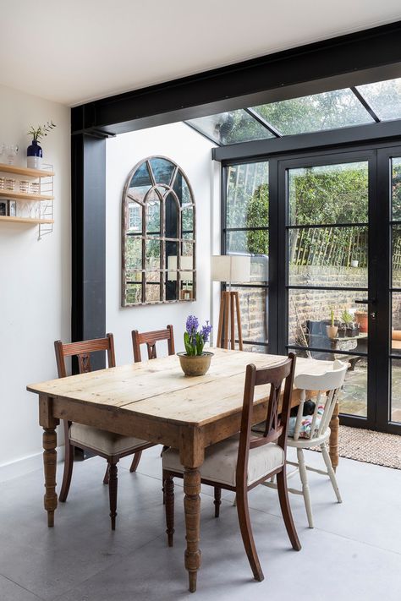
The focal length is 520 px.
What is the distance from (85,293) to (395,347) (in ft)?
8.26

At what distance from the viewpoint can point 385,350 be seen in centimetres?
430

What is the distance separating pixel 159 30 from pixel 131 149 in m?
1.64

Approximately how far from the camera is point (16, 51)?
9.30ft

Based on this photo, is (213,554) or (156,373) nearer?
(213,554)

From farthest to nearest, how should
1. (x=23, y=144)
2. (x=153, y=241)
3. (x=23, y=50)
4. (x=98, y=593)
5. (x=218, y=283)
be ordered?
(x=218, y=283)
(x=153, y=241)
(x=23, y=144)
(x=23, y=50)
(x=98, y=593)

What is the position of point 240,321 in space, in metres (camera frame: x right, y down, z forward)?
(0.37, 0.19, 4.80)

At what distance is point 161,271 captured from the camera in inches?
175

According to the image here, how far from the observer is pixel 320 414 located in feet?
10.0

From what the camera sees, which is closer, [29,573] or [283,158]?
[29,573]

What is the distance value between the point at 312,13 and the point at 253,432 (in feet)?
6.83

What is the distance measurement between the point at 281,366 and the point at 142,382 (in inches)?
32.0

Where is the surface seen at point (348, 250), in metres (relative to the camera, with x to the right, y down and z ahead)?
(1.26, -0.43, 4.46)

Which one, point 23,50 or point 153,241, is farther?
point 153,241

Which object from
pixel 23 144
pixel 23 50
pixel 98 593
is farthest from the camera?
pixel 23 144

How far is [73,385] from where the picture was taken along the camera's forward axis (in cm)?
272

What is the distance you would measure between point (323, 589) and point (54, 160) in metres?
3.05

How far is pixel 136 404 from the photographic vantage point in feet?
7.73

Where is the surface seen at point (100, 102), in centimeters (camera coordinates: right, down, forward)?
(-69, -137, 360)

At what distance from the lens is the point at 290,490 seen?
9.04 feet

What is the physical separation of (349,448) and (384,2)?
2.96m

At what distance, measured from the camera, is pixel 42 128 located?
3.57 meters

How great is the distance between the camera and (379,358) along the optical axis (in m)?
4.33
